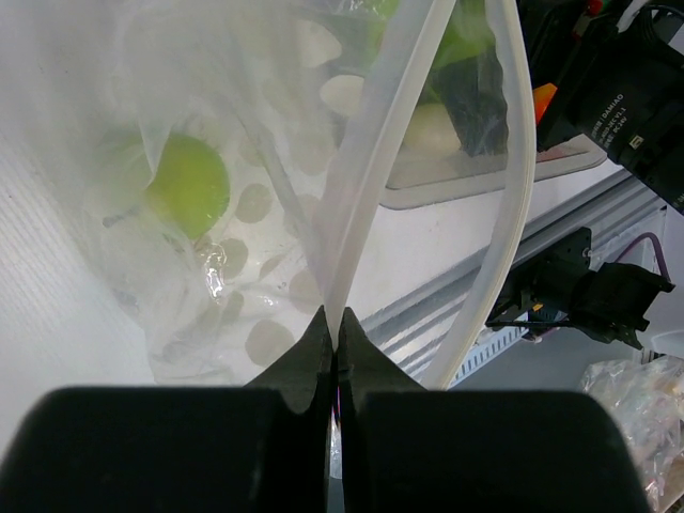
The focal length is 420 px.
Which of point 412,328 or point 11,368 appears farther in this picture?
point 412,328

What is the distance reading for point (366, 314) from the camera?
17.30 inches

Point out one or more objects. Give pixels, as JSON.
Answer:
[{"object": "white zipper strip", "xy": [374, 160]}]

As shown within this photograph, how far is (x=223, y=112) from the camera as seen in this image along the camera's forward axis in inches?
12.07

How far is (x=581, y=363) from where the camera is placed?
70.5 cm

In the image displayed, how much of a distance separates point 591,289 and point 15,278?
0.546m

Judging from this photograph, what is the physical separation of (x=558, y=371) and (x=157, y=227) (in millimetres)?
642

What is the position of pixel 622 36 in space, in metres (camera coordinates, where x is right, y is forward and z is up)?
(0.146, 0.216, 0.117)

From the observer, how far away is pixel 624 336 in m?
0.442

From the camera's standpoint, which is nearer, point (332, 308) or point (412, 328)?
point (332, 308)

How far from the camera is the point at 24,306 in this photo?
284mm

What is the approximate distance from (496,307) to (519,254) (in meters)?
0.074

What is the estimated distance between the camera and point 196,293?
1.103ft

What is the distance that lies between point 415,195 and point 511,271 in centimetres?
27.4

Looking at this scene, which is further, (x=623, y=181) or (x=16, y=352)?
(x=623, y=181)

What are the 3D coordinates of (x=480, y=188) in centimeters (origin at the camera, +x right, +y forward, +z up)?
(11.1, 33.8, 5.8)

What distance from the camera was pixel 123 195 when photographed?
29.1 centimetres

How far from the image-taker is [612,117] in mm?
225
